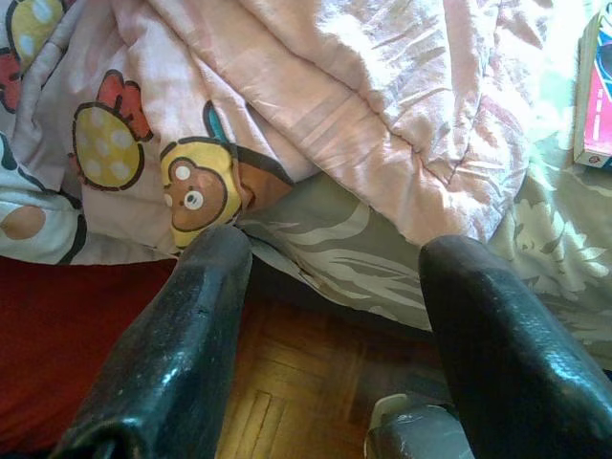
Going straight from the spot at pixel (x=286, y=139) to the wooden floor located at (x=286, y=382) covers 490 mm.
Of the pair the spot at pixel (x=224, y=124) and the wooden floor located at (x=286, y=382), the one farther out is the wooden floor located at (x=286, y=382).
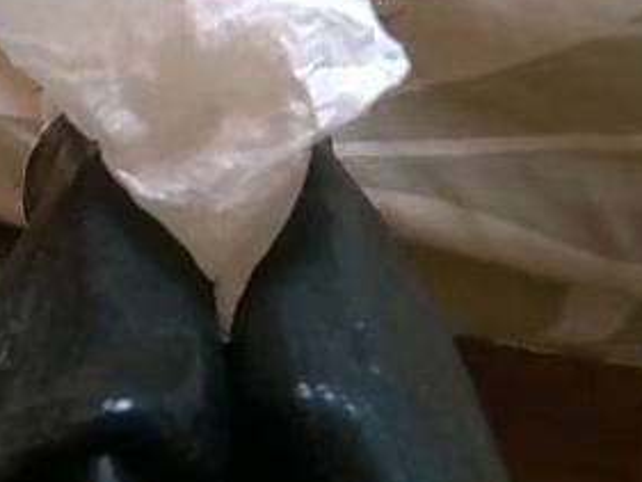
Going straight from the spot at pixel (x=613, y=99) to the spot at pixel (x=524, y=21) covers 25 mm.
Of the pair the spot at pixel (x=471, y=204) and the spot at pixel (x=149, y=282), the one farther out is the spot at pixel (x=471, y=204).
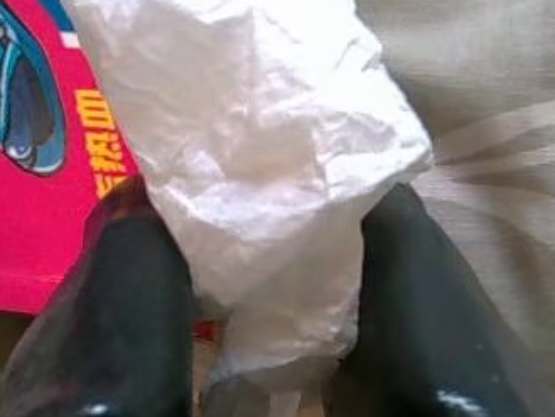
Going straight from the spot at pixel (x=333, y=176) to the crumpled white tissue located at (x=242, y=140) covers 10 mm.
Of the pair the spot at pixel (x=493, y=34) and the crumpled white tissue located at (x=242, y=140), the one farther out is the spot at pixel (x=493, y=34).
